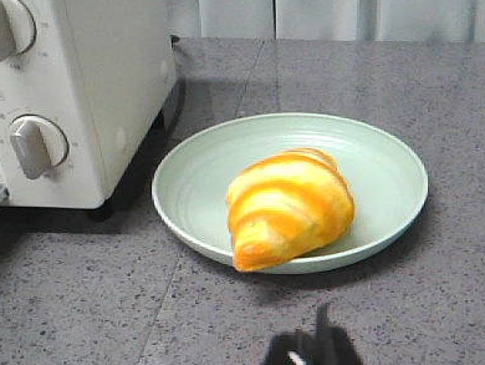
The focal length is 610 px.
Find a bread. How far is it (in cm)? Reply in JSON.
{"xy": [287, 208], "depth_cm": 35.7}
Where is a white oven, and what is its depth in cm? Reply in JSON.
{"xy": [69, 51], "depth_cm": 34.7}
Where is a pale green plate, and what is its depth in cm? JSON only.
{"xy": [384, 170], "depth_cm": 47.4}
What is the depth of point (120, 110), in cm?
42.4
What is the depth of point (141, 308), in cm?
37.3
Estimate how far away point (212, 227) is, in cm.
42.4
